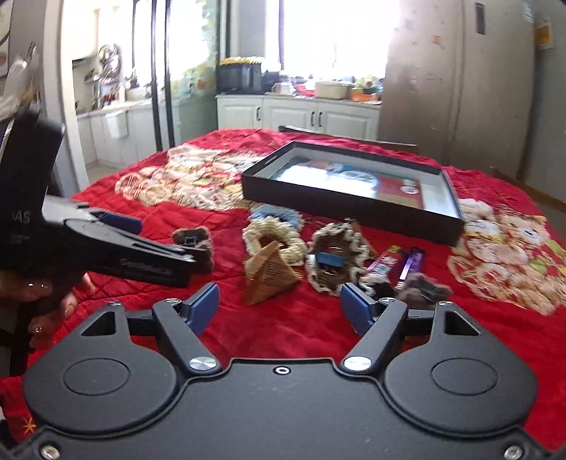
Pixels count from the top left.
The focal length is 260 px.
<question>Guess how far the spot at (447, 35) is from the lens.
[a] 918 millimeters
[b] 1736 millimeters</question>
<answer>a</answer>
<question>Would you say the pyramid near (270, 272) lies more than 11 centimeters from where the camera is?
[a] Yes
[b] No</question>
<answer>a</answer>
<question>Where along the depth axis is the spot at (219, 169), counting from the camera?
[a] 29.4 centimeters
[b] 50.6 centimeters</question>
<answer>b</answer>
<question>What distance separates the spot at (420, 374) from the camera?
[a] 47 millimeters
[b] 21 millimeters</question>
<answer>a</answer>
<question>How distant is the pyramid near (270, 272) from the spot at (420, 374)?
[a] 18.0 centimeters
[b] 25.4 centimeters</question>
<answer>a</answer>
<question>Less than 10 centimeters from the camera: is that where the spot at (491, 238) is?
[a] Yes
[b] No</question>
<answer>b</answer>
